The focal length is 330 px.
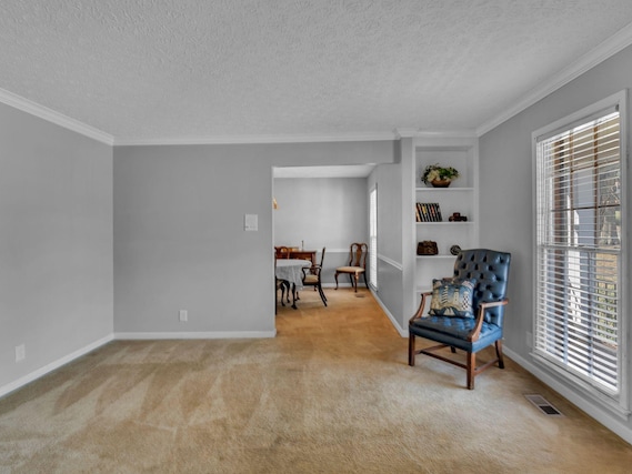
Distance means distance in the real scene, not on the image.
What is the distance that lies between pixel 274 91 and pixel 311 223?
502 cm

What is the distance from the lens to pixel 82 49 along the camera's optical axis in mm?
2167

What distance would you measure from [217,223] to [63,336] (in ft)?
6.29

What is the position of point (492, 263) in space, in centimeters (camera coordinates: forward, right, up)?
(312, 174, -26)

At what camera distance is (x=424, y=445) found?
2.02 metres

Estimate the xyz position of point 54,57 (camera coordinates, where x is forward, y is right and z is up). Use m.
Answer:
(2.27, -1.75, 1.21)

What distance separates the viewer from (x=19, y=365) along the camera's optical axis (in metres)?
2.97

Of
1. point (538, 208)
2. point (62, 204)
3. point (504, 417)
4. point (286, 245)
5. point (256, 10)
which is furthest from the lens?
point (286, 245)

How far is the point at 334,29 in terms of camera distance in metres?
1.93

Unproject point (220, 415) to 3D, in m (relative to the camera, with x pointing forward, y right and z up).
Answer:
(2.43, -0.70, -1.32)

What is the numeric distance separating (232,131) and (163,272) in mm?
1951

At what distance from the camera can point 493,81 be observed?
2609mm

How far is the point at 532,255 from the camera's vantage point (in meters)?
2.89

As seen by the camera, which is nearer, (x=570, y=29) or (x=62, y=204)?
(x=570, y=29)

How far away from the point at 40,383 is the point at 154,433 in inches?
61.9

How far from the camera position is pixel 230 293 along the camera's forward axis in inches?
164

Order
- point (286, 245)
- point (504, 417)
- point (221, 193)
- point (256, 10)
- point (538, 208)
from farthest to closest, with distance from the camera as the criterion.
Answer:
1. point (286, 245)
2. point (221, 193)
3. point (538, 208)
4. point (504, 417)
5. point (256, 10)

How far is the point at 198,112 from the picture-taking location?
3.29 m

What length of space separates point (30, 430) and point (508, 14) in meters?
4.01

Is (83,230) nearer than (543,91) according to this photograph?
No

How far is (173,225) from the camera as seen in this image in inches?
164

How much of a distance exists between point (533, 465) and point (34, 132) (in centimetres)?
466

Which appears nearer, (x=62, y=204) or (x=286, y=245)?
(x=62, y=204)
